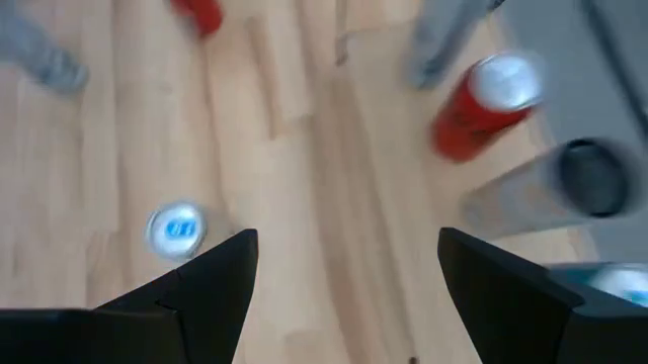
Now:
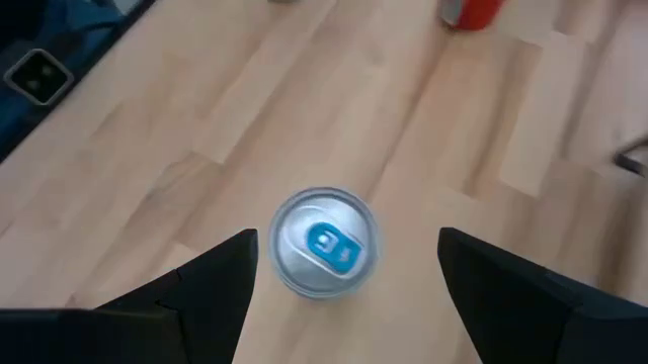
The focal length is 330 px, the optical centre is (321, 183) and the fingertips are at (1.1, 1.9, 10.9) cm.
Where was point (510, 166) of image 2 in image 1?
[287, 101]
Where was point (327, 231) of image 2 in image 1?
[176, 222]
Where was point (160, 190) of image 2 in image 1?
[93, 271]
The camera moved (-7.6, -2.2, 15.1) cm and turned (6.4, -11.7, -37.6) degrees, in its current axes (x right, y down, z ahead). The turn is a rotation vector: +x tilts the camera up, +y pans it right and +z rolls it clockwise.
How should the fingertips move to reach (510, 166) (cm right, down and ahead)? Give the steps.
Same point in image 1: (287, 101)
Lens distortion: small
Corrected for the turn = (287, 101) rotated by (-6.4, 11.7, 37.6) degrees = (395, 154)
Disparity in x = 395 − 510 = -115 px
Pixels from centre = 395 − 321 = 74 px
Depth = (focal length × move right − pixels from centre × move ahead) / disparity = (330 × (-7.6) − 74 × 15.1) / (-115) = (-2508 − 1117.4) / (-115) = -3625.4 / (-115) = 31.5 cm
Right of the camera ≈ 18.2 cm
Down from the camera ≈ -1.7 cm
Offset = (right, down, depth) − fingertips = (18.2, -1.7, 31.5) − (1.1, 1.9, 10.9) = (17.1, -3.6, 20.6) cm
Between the fingers? no
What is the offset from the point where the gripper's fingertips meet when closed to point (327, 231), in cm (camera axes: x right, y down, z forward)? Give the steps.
Same point in image 1: (176, 222)
Lens distortion: small
Corrected for the turn = (176, 222) rotated by (-6.4, 11.7, 37.6) degrees = (241, 183)
Disparity in x = 241 − 327 = -86 px
Pixels from centre = 241 − 321 = -80 px
Depth = (focal length × move right − pixels from centre × move ahead) / disparity = (330 × (-7.6) − (-80) × 15.1) / (-86) = (-2508 − (-1208)) / (-86) = -1300 / (-86) = 15.1 cm
Right of the camera = (x − centre x) × depth / focal length = (327 − 321) × 15.1 / 330 = 0.3 cm
Down from the camera = (y − centre y) × depth / focal length = (231 − 183) × 15.1 / 330 = 2.2 cm
Offset = (right, down, depth) − fingertips = (0.3, 2.2, 15.1) − (1.1, 1.9, 10.9) = (-0.8, 0.3, 4.2) cm
Between the fingers? no
